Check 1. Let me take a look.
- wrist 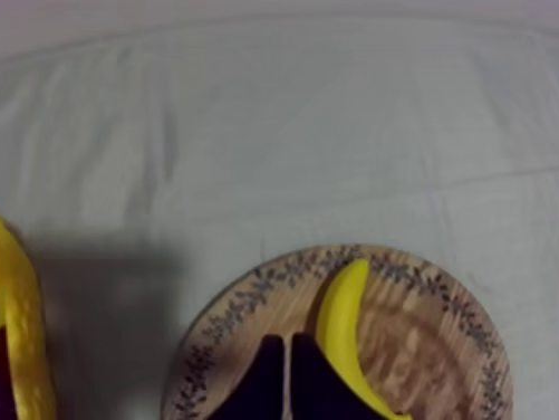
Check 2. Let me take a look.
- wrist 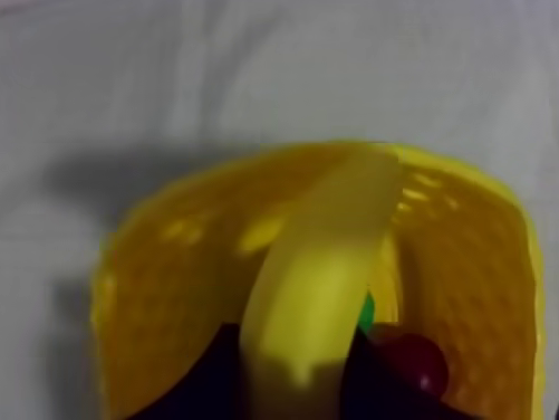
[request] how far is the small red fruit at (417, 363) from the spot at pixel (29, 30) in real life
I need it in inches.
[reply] 16.4
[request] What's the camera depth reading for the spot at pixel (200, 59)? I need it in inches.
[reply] 12.2
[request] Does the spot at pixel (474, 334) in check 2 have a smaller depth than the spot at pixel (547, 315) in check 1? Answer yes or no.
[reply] yes
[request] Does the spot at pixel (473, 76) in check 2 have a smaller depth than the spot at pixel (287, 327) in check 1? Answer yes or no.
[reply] yes
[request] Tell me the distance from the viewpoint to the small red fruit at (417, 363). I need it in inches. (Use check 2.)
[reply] 8.6
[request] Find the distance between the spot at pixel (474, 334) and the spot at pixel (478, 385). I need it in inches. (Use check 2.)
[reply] 1.1
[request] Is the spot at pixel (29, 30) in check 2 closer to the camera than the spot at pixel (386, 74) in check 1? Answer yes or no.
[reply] yes
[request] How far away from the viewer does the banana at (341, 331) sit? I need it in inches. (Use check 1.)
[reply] 14.3
